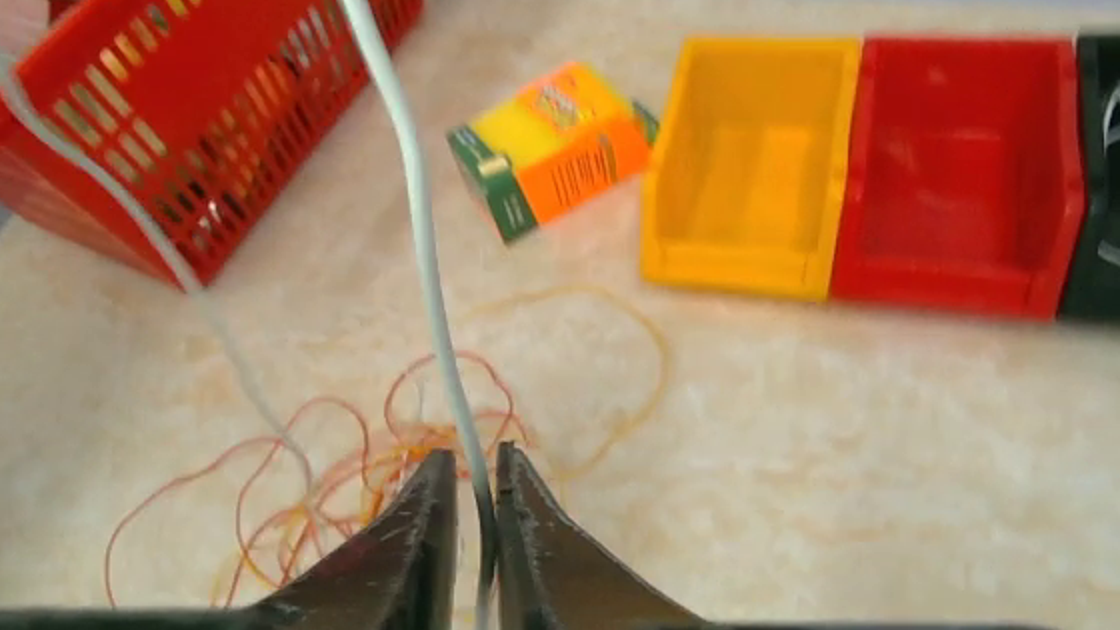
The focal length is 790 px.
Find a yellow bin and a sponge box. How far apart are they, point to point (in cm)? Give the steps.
Yellow bin: at (747, 175), depth ~ 58.3 cm
Sponge box: at (569, 139), depth ~ 56.1 cm
Offset across the image ~ 13.7 cm
Depth offset = 58.3 - 56.1 = 2.2 cm
Total distance = sqrt(offset across the image**2 + depth offset**2) = sqrt(13.7**2 + 2.2**2) = 13.9 cm
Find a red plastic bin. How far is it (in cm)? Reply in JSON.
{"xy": [965, 169], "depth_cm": 54.2}
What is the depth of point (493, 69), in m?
0.725
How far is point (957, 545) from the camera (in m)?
0.425
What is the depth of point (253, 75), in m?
0.623
